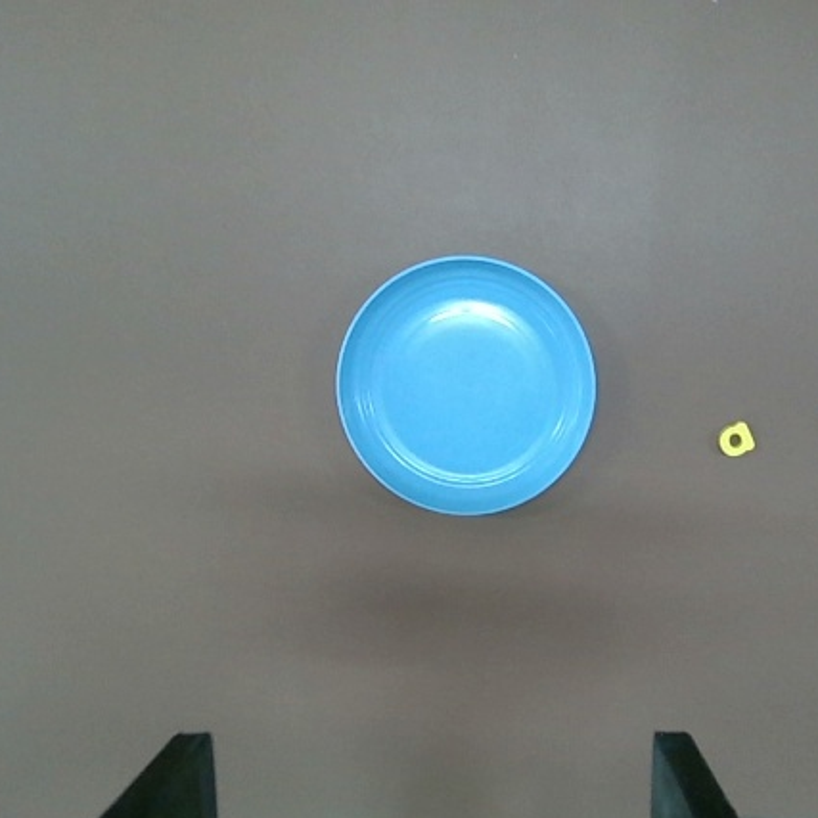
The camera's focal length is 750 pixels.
(1) How far does the arm still need to advance before the fingertips are even with the blue plate @ (466, 386)?
Solution: 0.430 m.
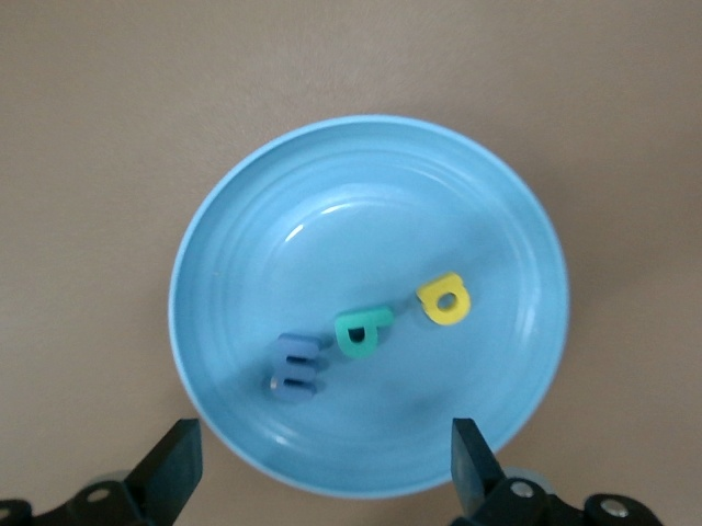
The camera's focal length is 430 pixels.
(2) How far does the arm still need to advance before the fingertips are even with the blue plate @ (241, 252)?
Solution: 0.060 m.
